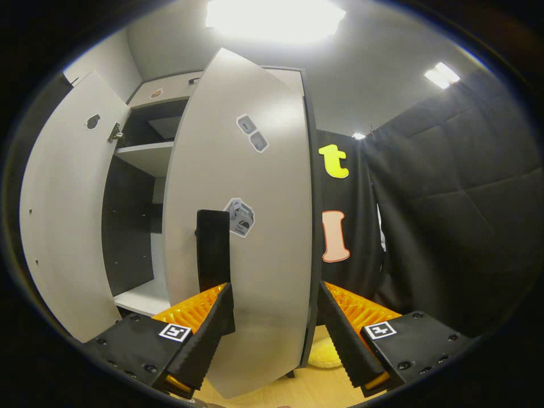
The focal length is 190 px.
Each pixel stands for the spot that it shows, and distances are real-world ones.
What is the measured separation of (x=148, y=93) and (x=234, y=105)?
1.043 feet

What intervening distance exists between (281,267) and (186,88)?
21.19 inches

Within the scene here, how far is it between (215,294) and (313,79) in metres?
1.589

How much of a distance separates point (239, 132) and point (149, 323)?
33.0 cm

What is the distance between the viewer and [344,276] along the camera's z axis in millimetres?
831

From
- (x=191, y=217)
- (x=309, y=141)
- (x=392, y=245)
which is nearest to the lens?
(x=191, y=217)

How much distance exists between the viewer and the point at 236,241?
27.6 centimetres

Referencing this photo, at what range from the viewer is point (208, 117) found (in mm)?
294

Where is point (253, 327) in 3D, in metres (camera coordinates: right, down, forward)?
(-0.035, 0.260, 0.260)

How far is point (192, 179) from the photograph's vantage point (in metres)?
0.272

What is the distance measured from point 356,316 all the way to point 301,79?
54.2cm

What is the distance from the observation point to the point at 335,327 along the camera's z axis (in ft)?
0.281

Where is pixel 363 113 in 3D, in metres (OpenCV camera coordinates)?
(0.714, -0.810, 1.119)

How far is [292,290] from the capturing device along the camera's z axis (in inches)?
11.30

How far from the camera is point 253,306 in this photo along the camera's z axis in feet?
0.874

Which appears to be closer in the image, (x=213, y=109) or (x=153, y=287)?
(x=213, y=109)

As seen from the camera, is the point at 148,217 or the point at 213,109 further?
the point at 148,217

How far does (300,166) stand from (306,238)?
147mm

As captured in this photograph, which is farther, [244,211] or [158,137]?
[158,137]

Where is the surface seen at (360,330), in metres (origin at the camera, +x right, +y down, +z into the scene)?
(0.048, 0.077, 0.065)

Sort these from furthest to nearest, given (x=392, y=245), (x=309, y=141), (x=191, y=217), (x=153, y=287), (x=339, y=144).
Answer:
1. (x=339, y=144)
2. (x=392, y=245)
3. (x=153, y=287)
4. (x=309, y=141)
5. (x=191, y=217)

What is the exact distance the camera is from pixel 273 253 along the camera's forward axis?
28.8cm

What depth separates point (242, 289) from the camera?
267 millimetres
